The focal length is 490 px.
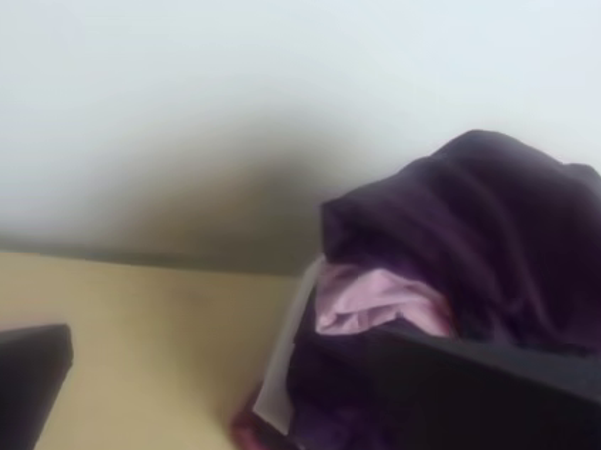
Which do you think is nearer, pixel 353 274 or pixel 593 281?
pixel 593 281

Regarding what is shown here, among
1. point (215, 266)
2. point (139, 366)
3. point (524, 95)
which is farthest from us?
point (215, 266)

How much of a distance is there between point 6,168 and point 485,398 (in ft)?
2.059

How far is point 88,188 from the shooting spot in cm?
56.9

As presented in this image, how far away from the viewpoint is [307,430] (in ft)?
0.877

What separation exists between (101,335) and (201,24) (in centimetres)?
32.7

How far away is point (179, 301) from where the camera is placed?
456 millimetres

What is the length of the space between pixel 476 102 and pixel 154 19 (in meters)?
0.378

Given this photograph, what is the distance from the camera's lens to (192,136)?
1.791 feet

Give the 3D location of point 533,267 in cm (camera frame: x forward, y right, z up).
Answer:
(23.4, 12.3, -2.2)

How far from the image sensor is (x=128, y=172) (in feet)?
1.849

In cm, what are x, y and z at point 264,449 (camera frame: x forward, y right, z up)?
(32.5, -2.1, -16.1)

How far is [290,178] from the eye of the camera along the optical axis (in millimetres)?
587

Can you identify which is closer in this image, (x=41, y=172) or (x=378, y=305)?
(x=378, y=305)

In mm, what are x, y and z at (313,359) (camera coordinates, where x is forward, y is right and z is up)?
(274, 9, -77)

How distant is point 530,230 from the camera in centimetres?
24.6

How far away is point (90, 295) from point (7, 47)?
30.1 centimetres

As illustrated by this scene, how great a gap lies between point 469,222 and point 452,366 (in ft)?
0.672

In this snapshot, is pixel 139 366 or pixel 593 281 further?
pixel 139 366

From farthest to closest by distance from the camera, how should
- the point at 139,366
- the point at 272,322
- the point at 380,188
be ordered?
the point at 272,322 → the point at 139,366 → the point at 380,188

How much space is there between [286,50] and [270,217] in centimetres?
21.4

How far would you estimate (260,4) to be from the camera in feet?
1.530

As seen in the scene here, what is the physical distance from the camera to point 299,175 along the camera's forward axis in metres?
0.584
